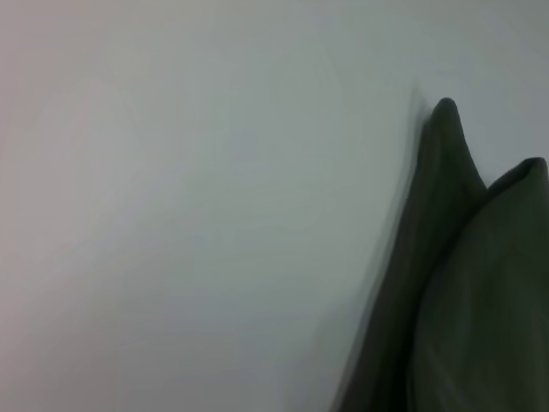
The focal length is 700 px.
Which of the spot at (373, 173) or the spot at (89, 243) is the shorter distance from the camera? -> spot at (89, 243)
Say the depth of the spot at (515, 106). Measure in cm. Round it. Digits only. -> 44
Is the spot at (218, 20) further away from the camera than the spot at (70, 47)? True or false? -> True
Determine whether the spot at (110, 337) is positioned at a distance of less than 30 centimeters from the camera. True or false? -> True
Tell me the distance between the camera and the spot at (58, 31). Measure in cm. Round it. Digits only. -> 17
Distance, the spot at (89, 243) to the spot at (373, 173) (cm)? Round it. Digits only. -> 14
